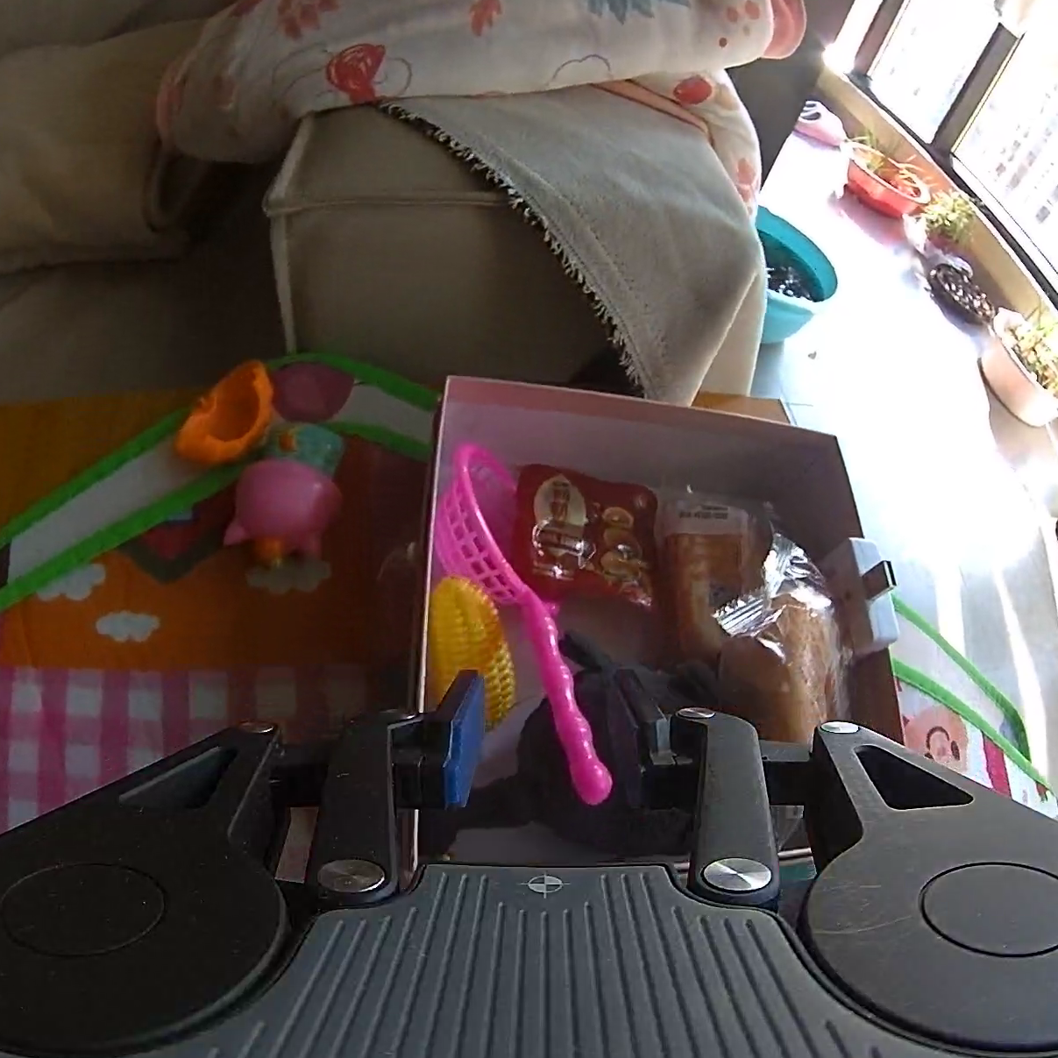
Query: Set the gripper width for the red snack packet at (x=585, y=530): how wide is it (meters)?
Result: 0.071
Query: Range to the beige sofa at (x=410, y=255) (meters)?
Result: 0.291
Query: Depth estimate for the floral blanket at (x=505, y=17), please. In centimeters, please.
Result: 26.2
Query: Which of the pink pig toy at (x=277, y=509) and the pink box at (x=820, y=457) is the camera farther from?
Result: pink box
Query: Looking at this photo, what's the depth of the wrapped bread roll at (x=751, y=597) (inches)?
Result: 9.2
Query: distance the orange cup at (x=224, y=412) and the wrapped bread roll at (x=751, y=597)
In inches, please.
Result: 10.3
